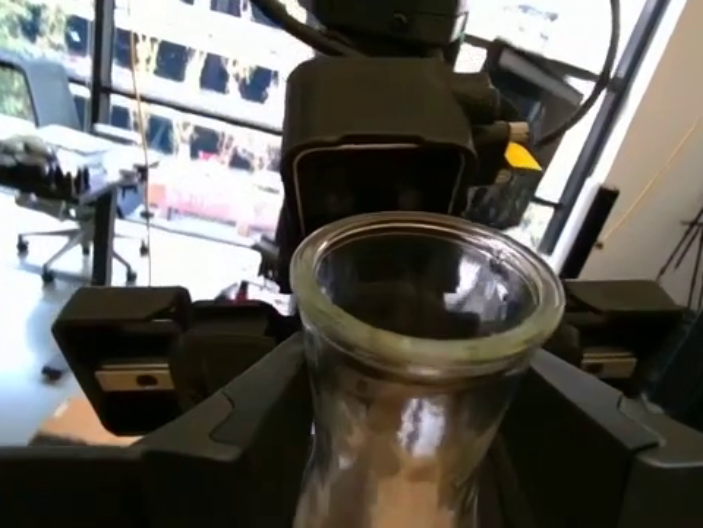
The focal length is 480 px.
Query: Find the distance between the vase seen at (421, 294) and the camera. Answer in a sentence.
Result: The vase seen at (421, 294) has a depth from the camera of 0.4 ft.
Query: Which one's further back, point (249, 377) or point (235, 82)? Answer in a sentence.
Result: Of point (249, 377) and point (235, 82), the more distant from the viewpoint is point (235, 82).
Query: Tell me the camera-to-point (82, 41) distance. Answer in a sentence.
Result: The z-distance from the camera to point (82, 41) is 8.9 ft.
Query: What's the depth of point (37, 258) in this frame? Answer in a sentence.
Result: In camera coordinates, point (37, 258) has a depth of 7.8 ft.
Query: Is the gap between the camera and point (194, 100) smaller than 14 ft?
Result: yes
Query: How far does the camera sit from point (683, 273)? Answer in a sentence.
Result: Relative to the camera, point (683, 273) sits at a depth of 11.0 ft.
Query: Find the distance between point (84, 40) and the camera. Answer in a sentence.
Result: From the lens, point (84, 40) is about 8.9 ft away.
